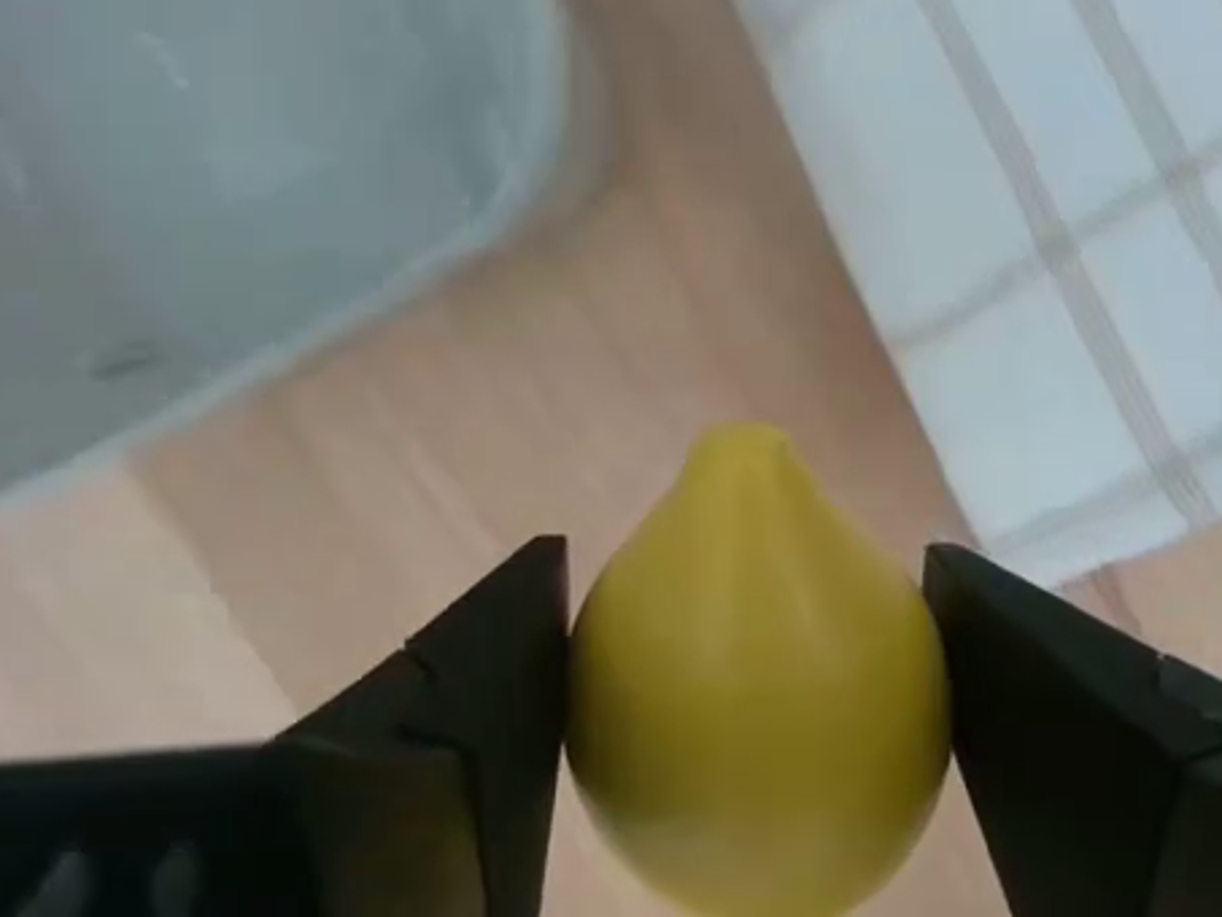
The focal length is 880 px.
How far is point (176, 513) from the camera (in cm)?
21.0
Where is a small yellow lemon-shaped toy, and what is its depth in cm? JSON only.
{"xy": [756, 672], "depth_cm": 7.9}
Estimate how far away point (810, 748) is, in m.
0.079
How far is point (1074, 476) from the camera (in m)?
0.172
